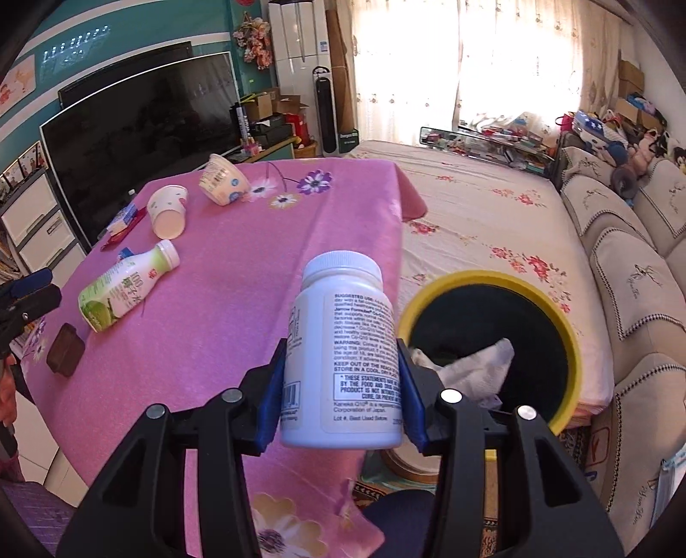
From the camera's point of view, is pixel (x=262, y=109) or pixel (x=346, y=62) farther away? pixel (x=346, y=62)
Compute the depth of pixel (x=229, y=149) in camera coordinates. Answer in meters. 1.75
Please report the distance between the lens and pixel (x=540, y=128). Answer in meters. 1.64
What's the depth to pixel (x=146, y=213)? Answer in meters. 0.44
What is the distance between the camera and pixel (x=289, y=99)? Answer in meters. 1.86
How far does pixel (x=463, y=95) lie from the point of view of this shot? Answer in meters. 1.90
